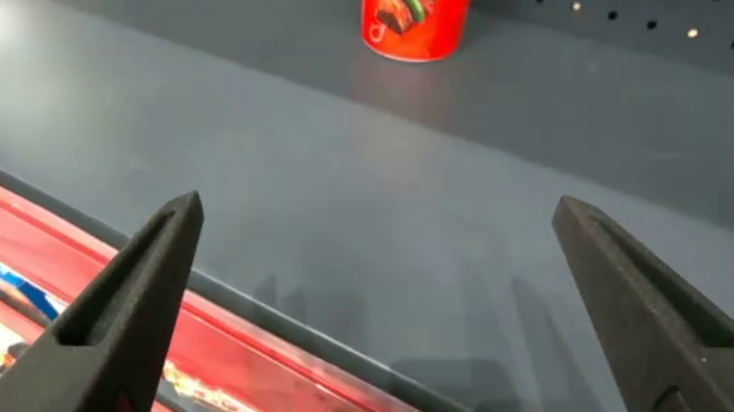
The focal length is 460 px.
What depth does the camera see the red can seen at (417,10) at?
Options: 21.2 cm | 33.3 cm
33.3 cm
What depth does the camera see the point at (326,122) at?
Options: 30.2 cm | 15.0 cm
30.2 cm
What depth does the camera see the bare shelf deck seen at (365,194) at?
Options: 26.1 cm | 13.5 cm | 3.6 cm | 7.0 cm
26.1 cm
